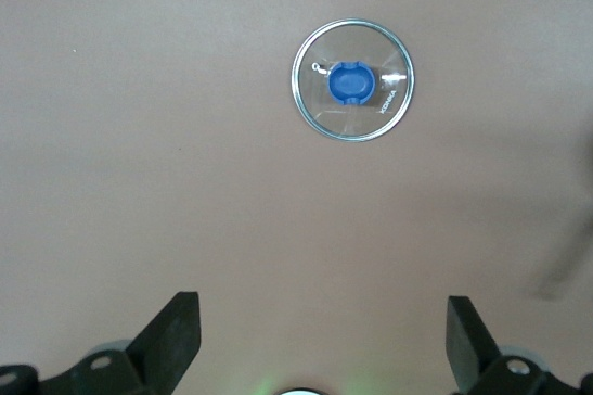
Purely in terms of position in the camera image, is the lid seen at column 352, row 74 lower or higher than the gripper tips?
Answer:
higher
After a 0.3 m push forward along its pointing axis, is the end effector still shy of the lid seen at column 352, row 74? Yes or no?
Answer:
yes
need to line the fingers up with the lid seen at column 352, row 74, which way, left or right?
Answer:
right
